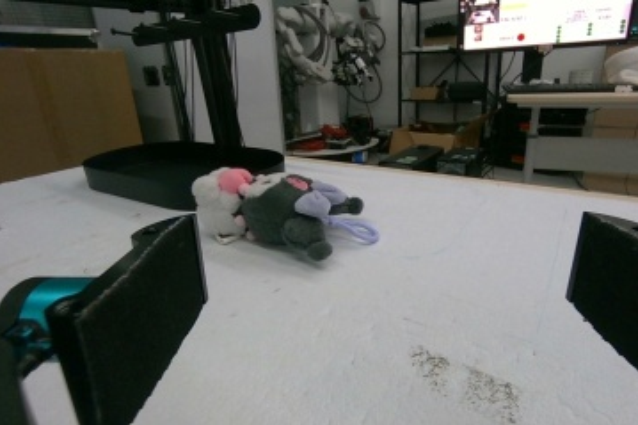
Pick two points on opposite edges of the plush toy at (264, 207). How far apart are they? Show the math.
Actual span ~ 15.1 cm
Edge pixels: (194, 190), (377, 235)
Apparent span = sqrt((377 - 194)**2 + (235 - 190)**2) = 188 px
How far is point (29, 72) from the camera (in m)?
1.63
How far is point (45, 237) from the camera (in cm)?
34.8
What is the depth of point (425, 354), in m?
0.19
